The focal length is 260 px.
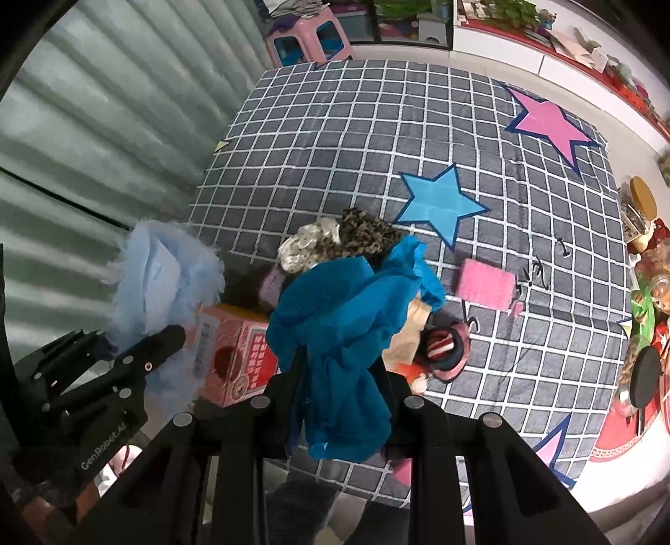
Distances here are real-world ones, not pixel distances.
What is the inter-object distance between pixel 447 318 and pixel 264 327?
211mm

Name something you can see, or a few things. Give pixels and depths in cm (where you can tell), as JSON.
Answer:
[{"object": "pink printed carton", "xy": [238, 356], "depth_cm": 19.1}, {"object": "white patterned cloth", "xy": [305, 245], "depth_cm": 29.7}, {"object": "teal blue cloth", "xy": [347, 327]}]

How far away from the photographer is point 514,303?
273mm

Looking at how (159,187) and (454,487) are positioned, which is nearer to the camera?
(454,487)

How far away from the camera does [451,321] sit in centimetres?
29.2

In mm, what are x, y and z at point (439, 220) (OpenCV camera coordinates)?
(136, -87, 318)

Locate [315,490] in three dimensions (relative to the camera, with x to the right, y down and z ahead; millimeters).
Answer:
(-50, 451, 440)

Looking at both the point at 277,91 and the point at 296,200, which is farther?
the point at 277,91

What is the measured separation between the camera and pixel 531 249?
277mm

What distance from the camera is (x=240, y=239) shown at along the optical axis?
382mm

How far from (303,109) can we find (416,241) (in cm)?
35.9

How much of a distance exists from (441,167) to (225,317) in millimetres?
343

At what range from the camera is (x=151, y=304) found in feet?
0.380

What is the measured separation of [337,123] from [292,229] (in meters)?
0.213

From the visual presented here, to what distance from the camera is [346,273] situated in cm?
14.2

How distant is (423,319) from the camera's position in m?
0.241

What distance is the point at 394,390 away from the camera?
0.084 m

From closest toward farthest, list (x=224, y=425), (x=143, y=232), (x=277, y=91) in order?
(x=224, y=425) → (x=143, y=232) → (x=277, y=91)
